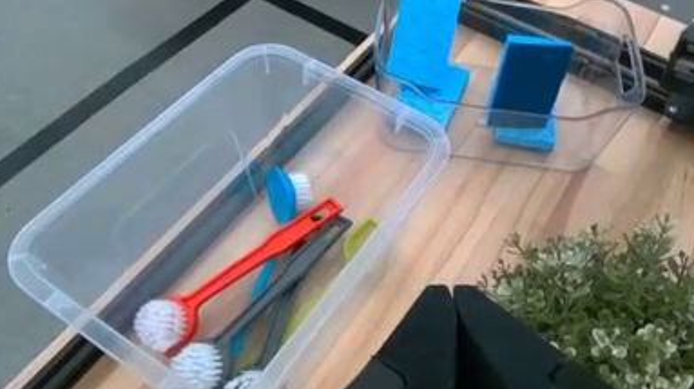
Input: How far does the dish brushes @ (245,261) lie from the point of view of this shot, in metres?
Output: 0.503
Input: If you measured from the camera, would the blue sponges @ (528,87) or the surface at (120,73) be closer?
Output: blue sponges @ (528,87)
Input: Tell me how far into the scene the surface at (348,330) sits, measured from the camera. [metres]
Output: 0.493
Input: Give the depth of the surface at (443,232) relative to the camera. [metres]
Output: 0.551
